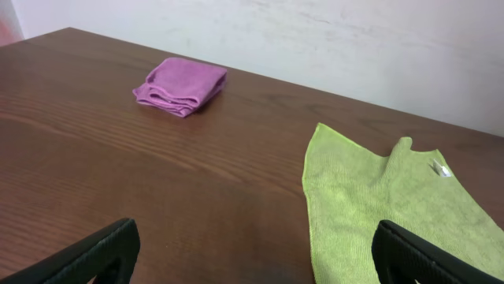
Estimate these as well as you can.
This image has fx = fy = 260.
Q: Whether the purple cloth at x=184, y=81 is to the gripper's right. Return a boolean.
A: False
Q: Do you know how far the fingertips are from the lime-green cloth at x=365, y=188? Reply in plain English.
A: I estimate 31.9 cm.
Q: gripper pushed 20 cm where it points... still short of the purple cloth at x=184, y=81? Return a boolean.
A: True
